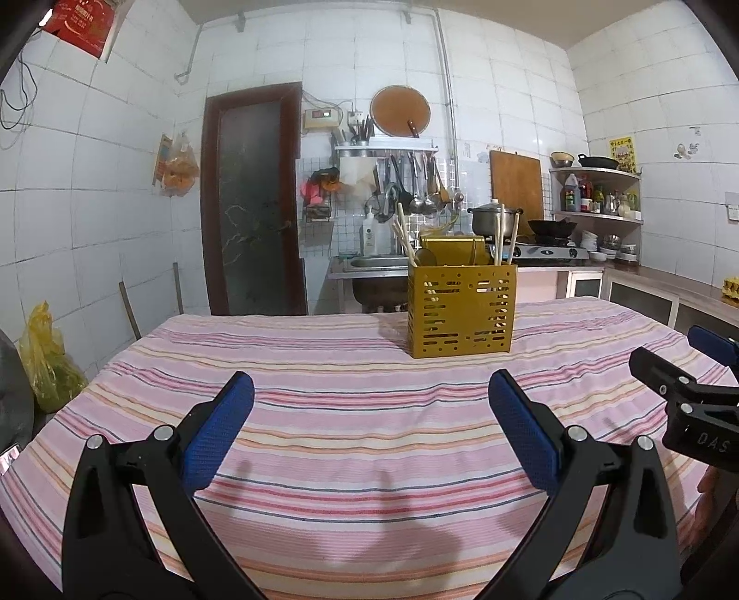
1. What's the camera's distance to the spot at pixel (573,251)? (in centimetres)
126
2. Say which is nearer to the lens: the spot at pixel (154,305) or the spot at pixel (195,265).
spot at pixel (154,305)
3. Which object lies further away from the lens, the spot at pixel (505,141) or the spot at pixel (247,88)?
spot at pixel (505,141)
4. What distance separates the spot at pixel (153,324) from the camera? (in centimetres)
129
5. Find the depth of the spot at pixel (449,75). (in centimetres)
142
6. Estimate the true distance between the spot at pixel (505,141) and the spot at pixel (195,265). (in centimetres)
222
